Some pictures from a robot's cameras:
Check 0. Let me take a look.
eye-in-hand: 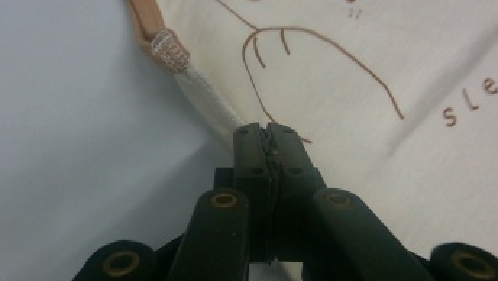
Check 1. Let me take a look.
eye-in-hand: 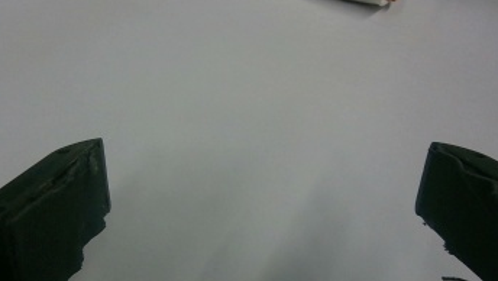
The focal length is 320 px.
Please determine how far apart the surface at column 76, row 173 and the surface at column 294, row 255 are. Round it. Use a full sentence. The surface at column 294, row 255 lies at a distance from the surface at column 76, row 173 of about 11 cm.
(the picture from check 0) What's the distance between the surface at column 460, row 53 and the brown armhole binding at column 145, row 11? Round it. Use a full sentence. Going straight from the surface at column 460, row 53 to the brown armhole binding at column 145, row 11 covers 14 cm.
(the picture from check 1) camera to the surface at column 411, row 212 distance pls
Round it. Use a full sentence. From where the picture was taken, the surface at column 411, row 212 is about 16 cm away.
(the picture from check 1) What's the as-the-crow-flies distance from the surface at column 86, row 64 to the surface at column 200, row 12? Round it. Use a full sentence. The distance of the surface at column 86, row 64 from the surface at column 200, row 12 is about 10 cm.
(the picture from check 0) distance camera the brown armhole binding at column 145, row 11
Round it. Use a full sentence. The brown armhole binding at column 145, row 11 sits 14 cm from the camera.
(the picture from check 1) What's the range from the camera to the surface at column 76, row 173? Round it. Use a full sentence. Along the camera's viewing axis, the surface at column 76, row 173 is 7 cm out.
